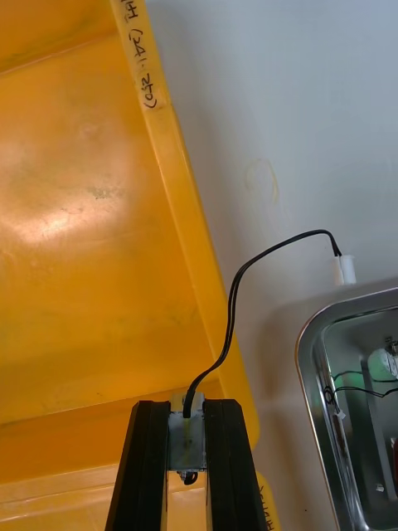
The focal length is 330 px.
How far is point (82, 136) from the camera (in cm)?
23.6
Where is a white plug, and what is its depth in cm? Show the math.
Pixel: (343, 270)
Opposite edges: (341, 255), (346, 284)
Size in pixels = √((346 − 341)² + (284 − 255)²) = 29 px
Physical size ≈ 2.2 cm
Distance from the camera = focal length × physical size ÷ size in pixels = 330 × 2.2 ÷ 29 = 25.0 cm
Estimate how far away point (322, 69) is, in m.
0.218
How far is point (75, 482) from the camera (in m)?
0.217
